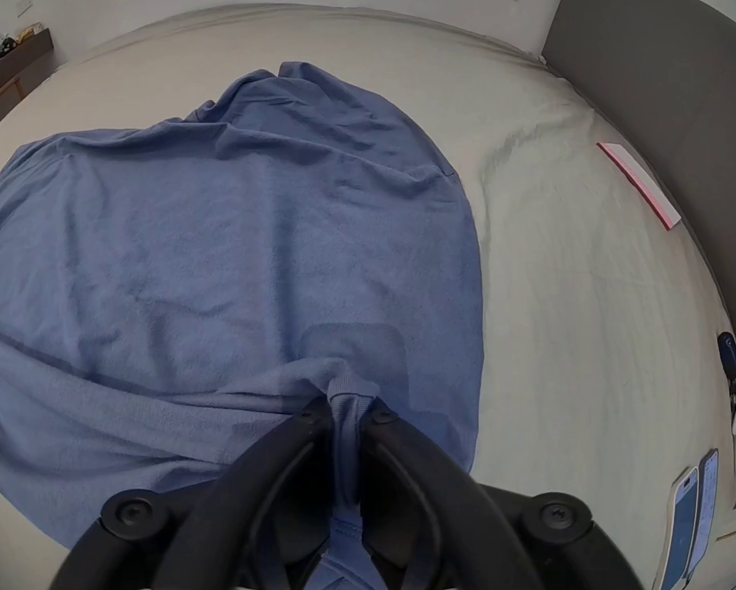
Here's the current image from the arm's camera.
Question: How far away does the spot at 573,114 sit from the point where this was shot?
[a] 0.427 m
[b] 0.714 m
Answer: [a]

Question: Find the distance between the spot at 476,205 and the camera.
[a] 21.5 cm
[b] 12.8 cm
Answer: [a]

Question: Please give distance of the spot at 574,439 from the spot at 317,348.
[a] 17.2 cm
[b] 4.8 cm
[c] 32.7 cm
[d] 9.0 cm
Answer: [a]

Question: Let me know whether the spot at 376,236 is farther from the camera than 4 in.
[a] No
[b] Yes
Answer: [b]

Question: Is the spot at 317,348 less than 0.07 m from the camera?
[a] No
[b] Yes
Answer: [a]

